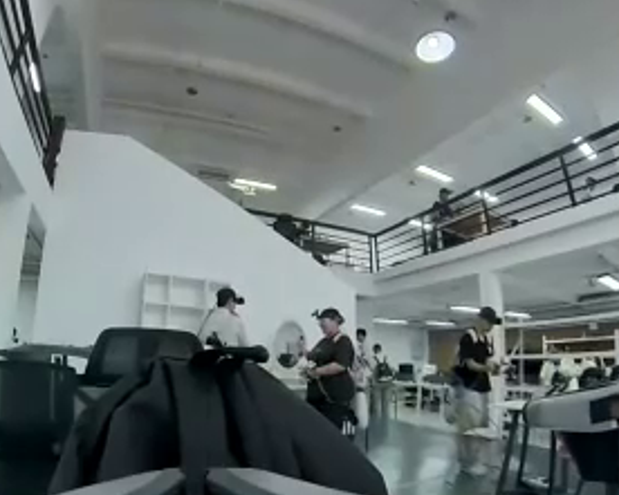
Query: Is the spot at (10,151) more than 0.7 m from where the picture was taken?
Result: yes
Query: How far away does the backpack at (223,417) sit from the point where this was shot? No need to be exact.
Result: Relative to the camera, the backpack at (223,417) sits at a depth of 0.2 m.
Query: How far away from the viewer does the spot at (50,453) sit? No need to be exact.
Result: The camera's distance to the spot at (50,453) comes out to 1.1 m.
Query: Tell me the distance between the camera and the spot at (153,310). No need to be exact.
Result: The z-distance from the camera to the spot at (153,310) is 3.0 m.
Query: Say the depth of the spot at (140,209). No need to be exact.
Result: The estimated depth of the spot at (140,209) from the camera is 3.4 m.
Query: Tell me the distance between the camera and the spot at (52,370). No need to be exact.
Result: Seen from the camera, the spot at (52,370) lies at a depth of 1.4 m.
